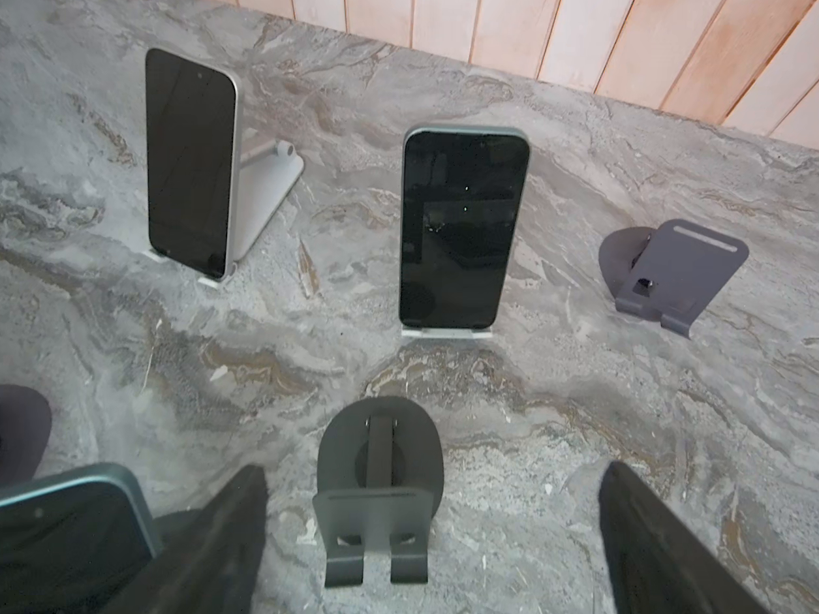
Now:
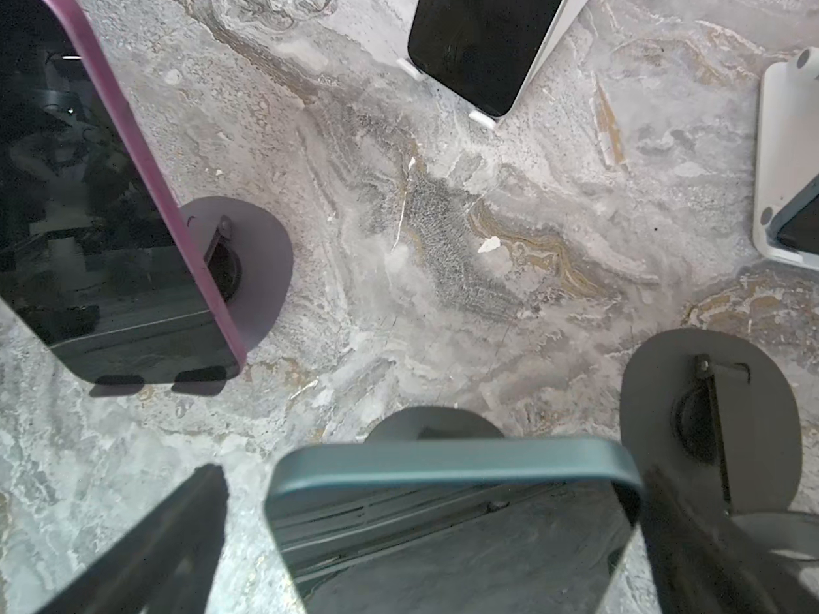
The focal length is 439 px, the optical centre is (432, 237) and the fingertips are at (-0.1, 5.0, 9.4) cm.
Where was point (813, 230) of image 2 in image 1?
[417, 313]
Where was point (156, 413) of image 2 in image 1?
out of view
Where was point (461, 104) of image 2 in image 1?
[194, 272]
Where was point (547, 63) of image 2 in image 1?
[264, 232]
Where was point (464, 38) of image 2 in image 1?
[181, 224]
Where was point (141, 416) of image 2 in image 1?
out of view
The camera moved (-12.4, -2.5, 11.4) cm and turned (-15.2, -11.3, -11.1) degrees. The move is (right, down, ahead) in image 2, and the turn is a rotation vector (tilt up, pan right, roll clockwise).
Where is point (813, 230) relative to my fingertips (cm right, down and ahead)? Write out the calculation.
Same point in image 1: (417, 313)
Lens distortion: small
Without the rotation = (417, 313) rotated by (15.2, 11.3, 11.1) degrees = (501, 200)
Disparity in x = 501 - 813 = -312 px
Pixels from centre = 501 - 432 = 69 px
Depth = (focal length * move right - pixels from centre * move ahead) / disparity = (439 * (-12.4) - 69 * 11.4) / (-312) = (-5443.6 - 786.6) / (-312) = -6230.2 / (-312) = 20.0 cm
Right of the camera = (x - centre x) * depth / focal length = (813 - 432) * 20.0 / 439 = 17.4 cm
Down from the camera = (y - centre y) * depth / focal length = (230 - 237) * 20.0 / 439 = -0.3 cm
Offset = (right, down, depth) - fingertips = (17.4, -0.3, 20.0) - (-0.1, 5.0, 9.4) = (17.5, -5.3, 10.6) cm
Between the fingers? no
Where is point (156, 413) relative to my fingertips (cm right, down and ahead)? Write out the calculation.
Same point in image 1: out of view, so can't triangulate
Depth by eye ≈ 22.0 cm
Right of the camera ≈ -13.8 cm
Down from the camera ≈ 8.3 cm
Offset = (right, down, depth) - fingertips = (-13.8, 8.3, 22.0) - (-0.1, 5.0, 9.4) = (-13.7, 3.3, 12.6) cm
Between the fingers? no
